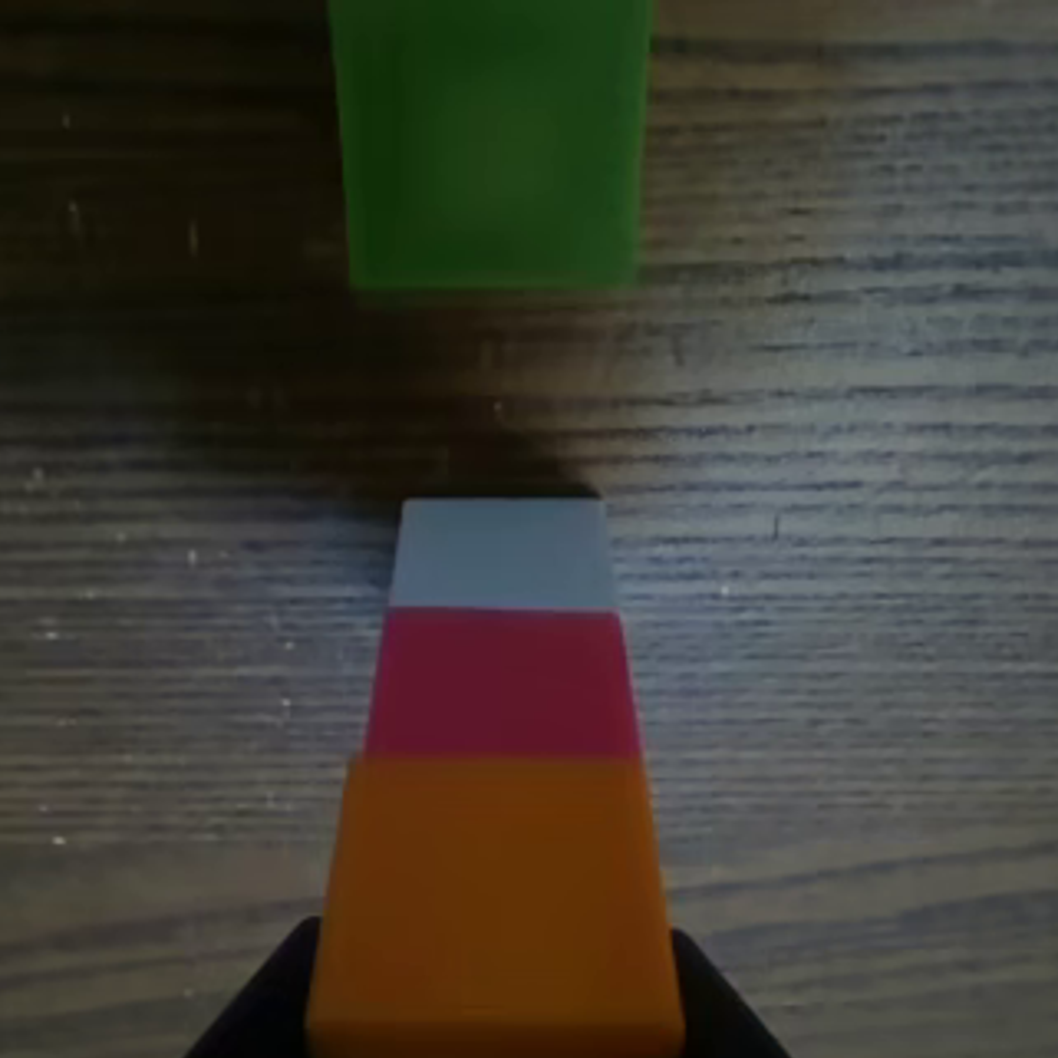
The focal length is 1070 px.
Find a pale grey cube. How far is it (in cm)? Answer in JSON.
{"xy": [505, 555], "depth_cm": 12.6}
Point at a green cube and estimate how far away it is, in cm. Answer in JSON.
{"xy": [492, 140], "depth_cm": 8.9}
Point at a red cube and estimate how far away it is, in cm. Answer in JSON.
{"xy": [502, 683], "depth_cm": 10.6}
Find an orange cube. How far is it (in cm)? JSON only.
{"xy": [492, 898], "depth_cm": 8.3}
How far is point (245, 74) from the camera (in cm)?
11.2
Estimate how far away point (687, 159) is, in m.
0.116
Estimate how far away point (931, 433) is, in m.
0.133
